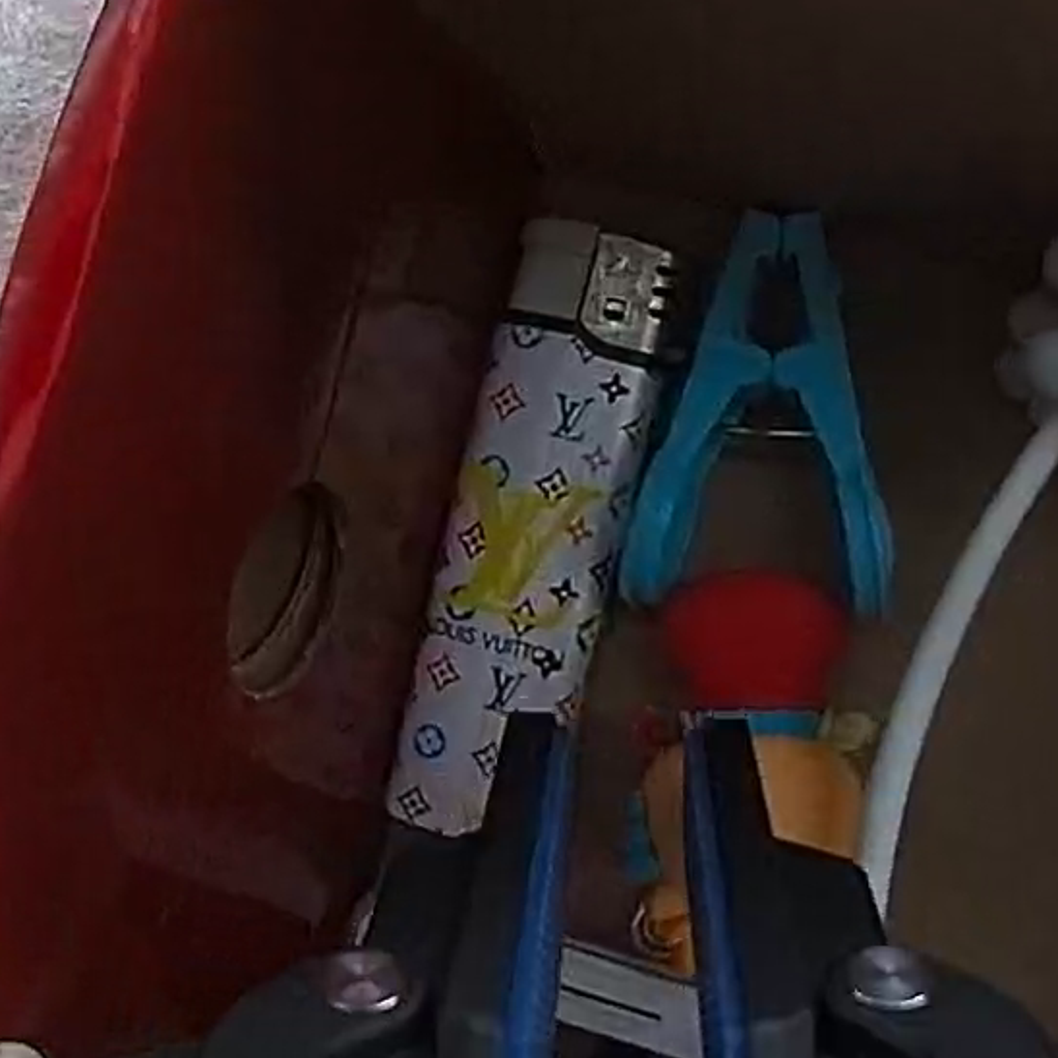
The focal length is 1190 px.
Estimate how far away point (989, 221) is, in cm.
12.4
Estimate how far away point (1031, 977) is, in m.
0.133
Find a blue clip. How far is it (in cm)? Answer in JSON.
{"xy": [776, 256], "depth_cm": 14.1}
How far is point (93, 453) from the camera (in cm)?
8.0
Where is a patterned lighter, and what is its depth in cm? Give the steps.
Position in the image: (573, 385)
Edges: (452, 513), (617, 554)
Size in the image = √((617 - 452)² + (554 - 513)²) = 170 px
True size ≈ 2.1 cm
Depth = focal length × true size / size in the image = 1190 × 2.1 / 170 = 14.7 cm
